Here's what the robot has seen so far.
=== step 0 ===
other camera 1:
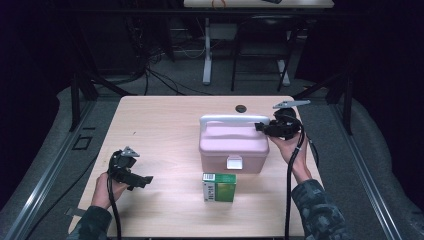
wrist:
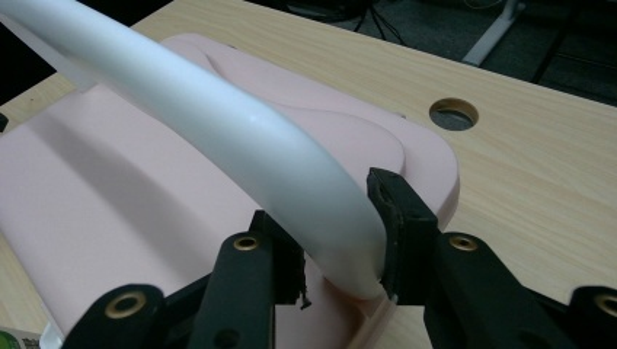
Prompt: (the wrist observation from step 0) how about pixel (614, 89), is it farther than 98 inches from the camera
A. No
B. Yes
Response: A

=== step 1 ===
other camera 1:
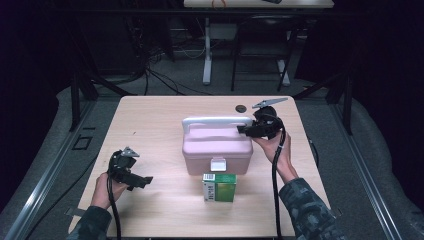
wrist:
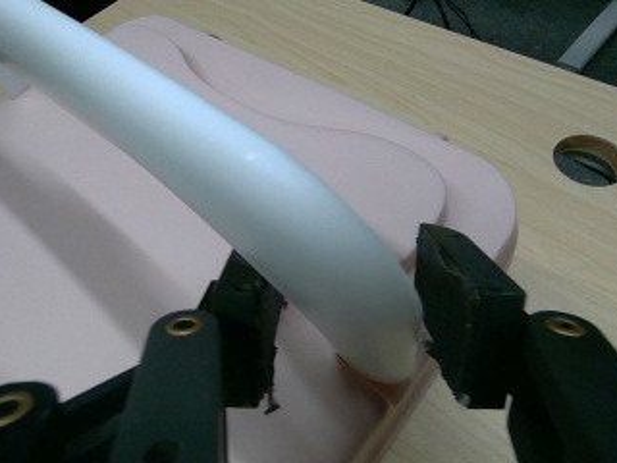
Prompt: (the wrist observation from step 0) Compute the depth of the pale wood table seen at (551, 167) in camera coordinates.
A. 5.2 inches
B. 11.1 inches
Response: B

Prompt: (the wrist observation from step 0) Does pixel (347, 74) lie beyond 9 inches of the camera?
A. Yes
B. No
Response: A

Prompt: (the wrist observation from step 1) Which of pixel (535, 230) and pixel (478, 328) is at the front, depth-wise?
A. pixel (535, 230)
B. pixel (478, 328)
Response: B

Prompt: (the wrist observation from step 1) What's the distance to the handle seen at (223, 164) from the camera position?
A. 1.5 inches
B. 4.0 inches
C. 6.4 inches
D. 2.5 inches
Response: D

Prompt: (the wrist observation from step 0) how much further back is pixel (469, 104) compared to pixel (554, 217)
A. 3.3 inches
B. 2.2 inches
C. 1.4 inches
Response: A

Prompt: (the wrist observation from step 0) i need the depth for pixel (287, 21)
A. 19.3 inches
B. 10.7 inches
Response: A

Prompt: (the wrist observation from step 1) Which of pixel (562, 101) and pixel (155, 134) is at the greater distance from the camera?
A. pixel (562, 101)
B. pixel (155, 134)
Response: A

